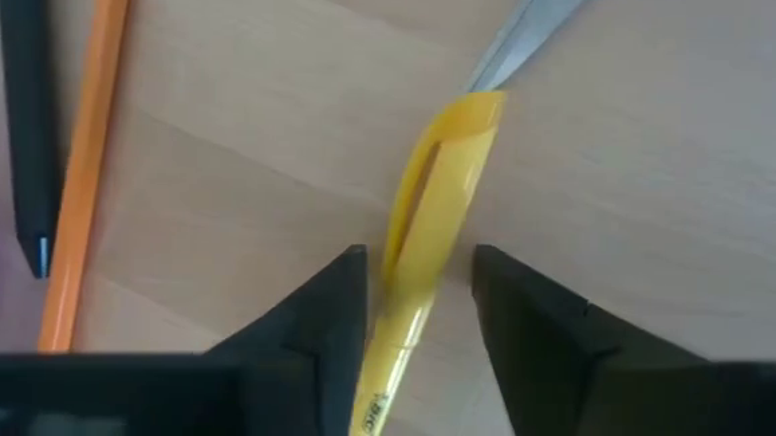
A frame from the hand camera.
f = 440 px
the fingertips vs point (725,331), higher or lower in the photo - higher
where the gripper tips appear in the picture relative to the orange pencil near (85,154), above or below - below
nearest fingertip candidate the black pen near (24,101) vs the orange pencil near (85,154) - the orange pencil
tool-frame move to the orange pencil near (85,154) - 90 mm left; 25 mm up; 14 mm forward
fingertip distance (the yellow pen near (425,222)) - 14 mm
